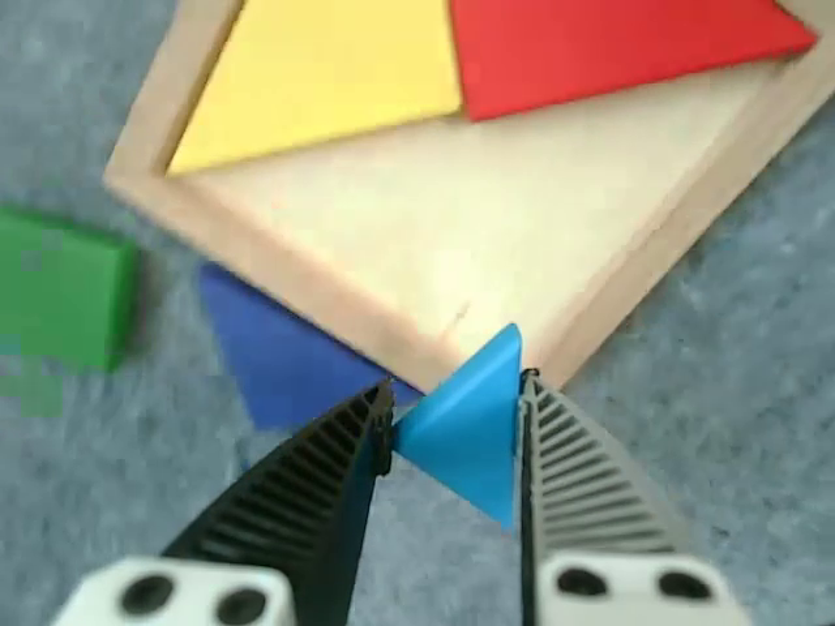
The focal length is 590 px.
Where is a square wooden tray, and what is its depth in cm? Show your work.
Location: (419, 322)
Edges: (120, 194), (737, 194)
Size in the image = 737 − 120 = 617 px
True size ≈ 14.4 cm
Depth = focal length × true size ÷ size in the image = 590 × 14.4 ÷ 617 = 13.8 cm
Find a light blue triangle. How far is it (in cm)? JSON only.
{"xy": [457, 436], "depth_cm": 11.9}
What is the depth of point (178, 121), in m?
0.137
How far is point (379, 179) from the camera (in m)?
0.141
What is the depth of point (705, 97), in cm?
12.7
